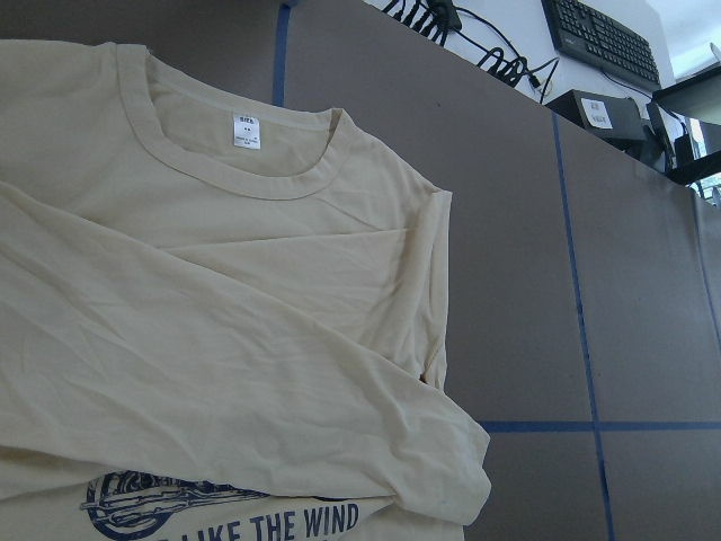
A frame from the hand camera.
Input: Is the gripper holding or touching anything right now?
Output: No gripper fingers are clearly visible, and nothing appears to be held.
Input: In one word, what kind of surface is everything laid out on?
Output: Table
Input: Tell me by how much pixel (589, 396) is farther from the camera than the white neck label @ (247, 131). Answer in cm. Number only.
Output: 18.5
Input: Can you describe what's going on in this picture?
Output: A beige shirt lies on a dark gray surface marked with blue lines, with a sleeve area folded across its front. Part of a dark printed design with the words "LIKE THE WIND" shows near the bottom. In the upper right are a black keyboard, some black cables and a dark box with a white sticker.
